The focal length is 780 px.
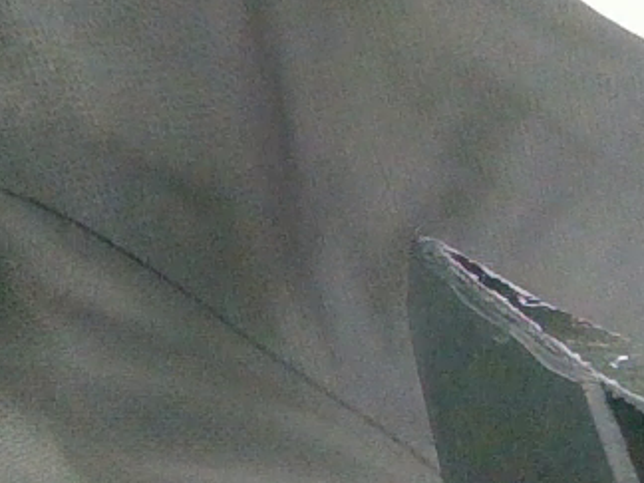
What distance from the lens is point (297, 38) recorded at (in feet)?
0.479

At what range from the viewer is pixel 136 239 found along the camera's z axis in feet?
0.495

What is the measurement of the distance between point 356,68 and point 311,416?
0.082m

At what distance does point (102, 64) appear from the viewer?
0.428ft

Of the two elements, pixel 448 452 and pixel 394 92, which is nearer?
pixel 448 452

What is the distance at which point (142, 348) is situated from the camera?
163 millimetres

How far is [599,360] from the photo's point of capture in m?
0.094

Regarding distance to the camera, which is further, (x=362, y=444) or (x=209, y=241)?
(x=362, y=444)

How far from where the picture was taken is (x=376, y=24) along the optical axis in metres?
0.150

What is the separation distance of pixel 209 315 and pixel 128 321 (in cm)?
1.8

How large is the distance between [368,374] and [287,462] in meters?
0.029

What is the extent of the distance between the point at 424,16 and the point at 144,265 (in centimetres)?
7.4

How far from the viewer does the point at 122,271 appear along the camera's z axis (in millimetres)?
153

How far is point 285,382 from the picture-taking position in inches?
7.10

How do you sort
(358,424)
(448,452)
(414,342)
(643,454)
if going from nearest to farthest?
1. (643,454)
2. (448,452)
3. (414,342)
4. (358,424)

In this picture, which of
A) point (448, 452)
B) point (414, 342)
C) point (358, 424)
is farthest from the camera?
point (358, 424)

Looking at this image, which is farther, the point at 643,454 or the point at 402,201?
the point at 402,201

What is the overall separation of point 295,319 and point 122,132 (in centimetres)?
5.9

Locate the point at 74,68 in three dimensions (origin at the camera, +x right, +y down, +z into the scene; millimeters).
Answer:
(-43, -30, 129)

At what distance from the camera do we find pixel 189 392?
173 millimetres

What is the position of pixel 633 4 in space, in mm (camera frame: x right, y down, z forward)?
(64, -49, 166)

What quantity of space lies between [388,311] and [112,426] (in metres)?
0.066

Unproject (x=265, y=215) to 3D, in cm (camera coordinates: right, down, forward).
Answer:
(-1.2, -0.5, 15.9)
